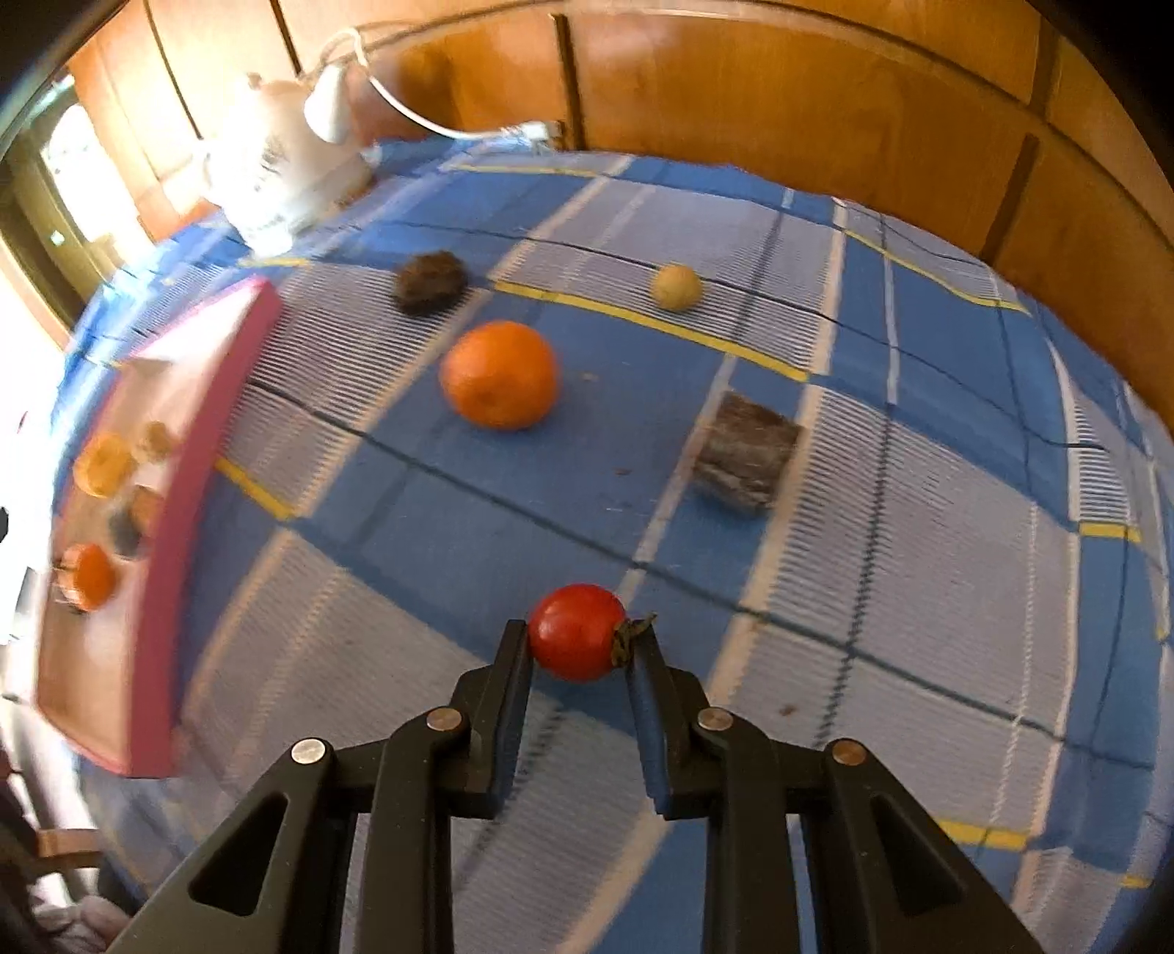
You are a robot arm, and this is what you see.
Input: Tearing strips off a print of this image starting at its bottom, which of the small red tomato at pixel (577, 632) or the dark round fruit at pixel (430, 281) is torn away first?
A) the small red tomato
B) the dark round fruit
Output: A
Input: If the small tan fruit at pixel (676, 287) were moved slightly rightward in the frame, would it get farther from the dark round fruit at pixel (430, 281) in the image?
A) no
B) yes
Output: B
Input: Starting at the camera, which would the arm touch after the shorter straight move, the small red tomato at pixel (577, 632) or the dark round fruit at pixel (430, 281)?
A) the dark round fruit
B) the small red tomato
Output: B
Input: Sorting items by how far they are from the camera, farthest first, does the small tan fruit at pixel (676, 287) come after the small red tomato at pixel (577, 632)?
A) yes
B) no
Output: B
